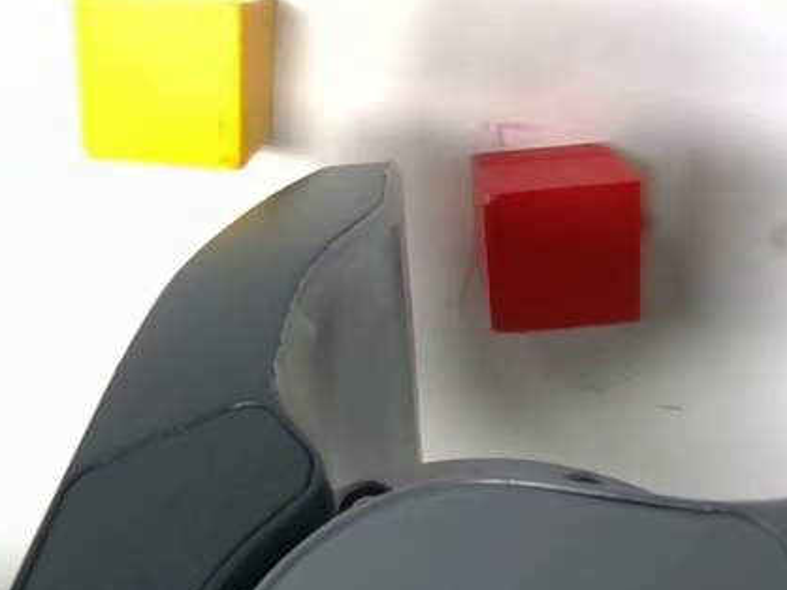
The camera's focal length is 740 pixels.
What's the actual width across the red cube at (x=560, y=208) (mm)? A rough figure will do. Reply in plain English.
To grasp the red cube at (x=560, y=208), the gripper must open about 43 mm.
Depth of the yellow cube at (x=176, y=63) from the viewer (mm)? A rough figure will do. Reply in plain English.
The yellow cube at (x=176, y=63) is at a depth of 176 mm.
